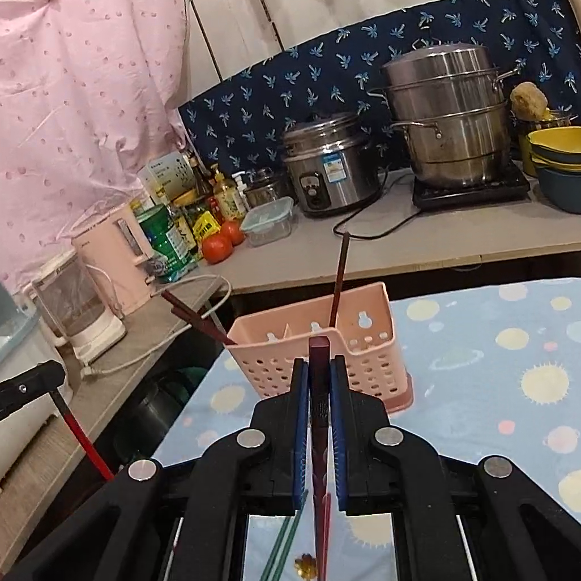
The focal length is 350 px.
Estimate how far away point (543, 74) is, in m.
0.73
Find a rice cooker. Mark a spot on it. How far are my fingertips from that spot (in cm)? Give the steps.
Where the fingertips would meet: at (323, 380), depth: about 12.9 cm
Rice cooker: at (332, 164), depth: about 87.4 cm
Forward = object depth - fingertip depth = 87.4 - 12.9 = 74.5 cm
Right of the fingertips: about 3.0 cm
Down from the fingertips: about -34.4 cm
Total distance = sqrt(forward^2 + right^2 + down^2) = sqrt(74.5^2 + 3.0^2 + (-34.4)^2) = 82.1 cm
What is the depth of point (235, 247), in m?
1.02
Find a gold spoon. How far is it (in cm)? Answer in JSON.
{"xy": [306, 565], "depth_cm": 25.6}
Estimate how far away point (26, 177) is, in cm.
63.8
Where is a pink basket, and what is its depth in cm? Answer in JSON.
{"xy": [262, 356], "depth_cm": 37.6}
